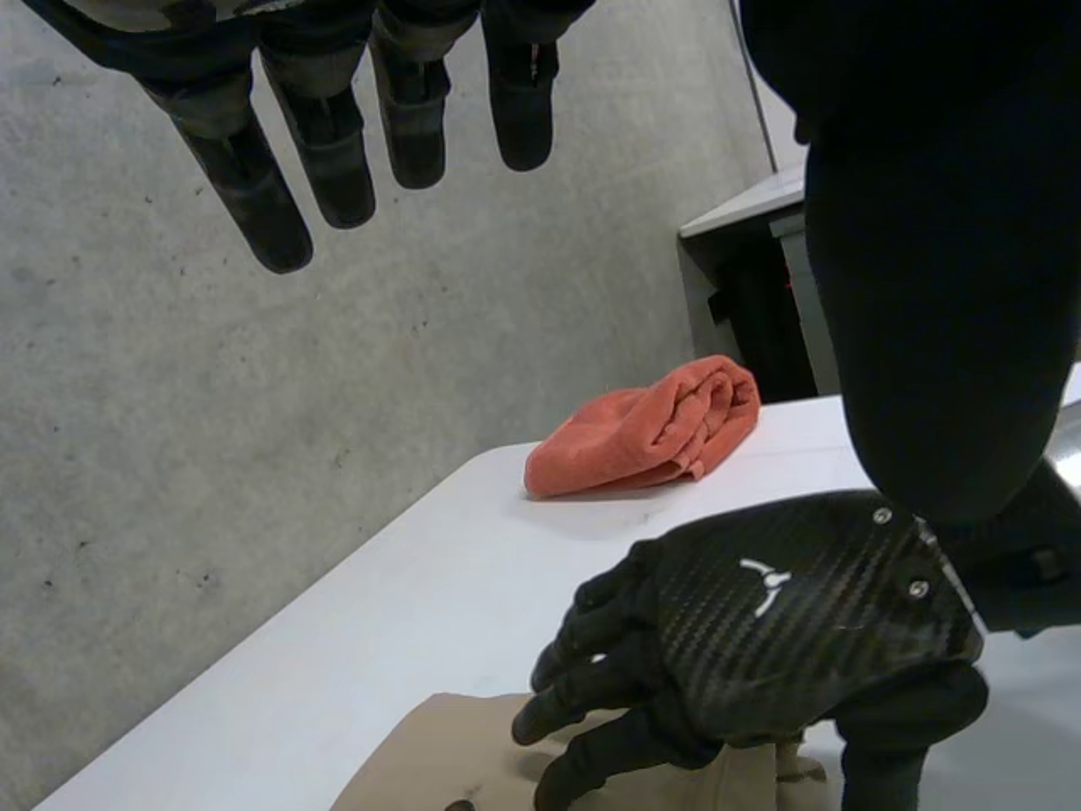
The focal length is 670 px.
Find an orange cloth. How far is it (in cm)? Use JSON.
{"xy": [651, 429], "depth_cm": 61.4}
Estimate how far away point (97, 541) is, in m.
0.595
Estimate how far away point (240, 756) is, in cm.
48.8
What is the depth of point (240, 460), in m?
0.713
